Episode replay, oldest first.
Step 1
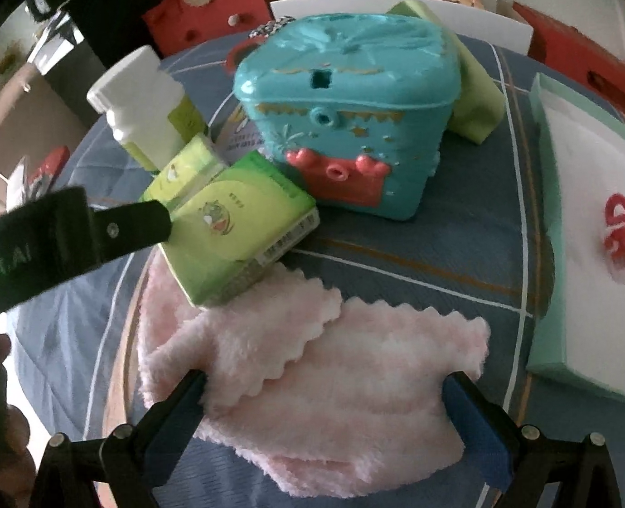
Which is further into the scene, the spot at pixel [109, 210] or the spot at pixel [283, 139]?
spot at pixel [283, 139]
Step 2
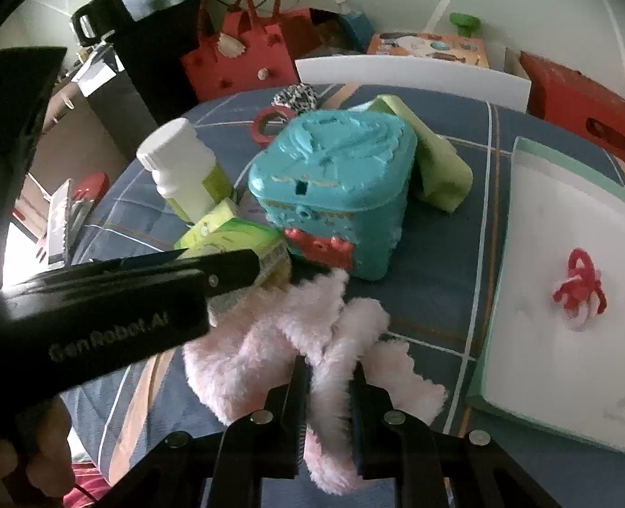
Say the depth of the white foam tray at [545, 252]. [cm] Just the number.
15.2
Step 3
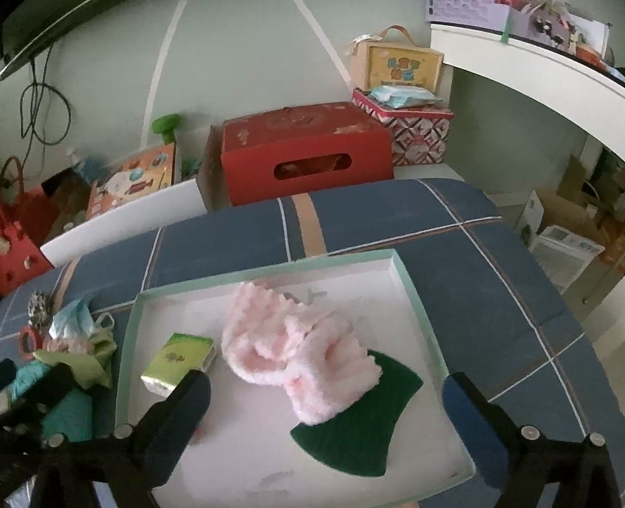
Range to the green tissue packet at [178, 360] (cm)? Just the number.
20.6
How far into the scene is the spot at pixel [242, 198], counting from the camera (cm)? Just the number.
50.2
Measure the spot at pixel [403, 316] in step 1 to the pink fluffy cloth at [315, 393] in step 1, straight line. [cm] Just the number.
4.7
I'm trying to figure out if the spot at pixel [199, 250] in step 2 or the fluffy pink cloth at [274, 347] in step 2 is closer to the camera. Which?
fluffy pink cloth at [274, 347] in step 2
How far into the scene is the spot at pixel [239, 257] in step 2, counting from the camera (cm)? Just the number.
12.8
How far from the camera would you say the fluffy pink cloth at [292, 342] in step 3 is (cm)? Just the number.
20.2
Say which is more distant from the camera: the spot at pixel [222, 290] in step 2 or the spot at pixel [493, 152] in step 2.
spot at pixel [493, 152] in step 2
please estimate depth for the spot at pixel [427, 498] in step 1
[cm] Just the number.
7.5
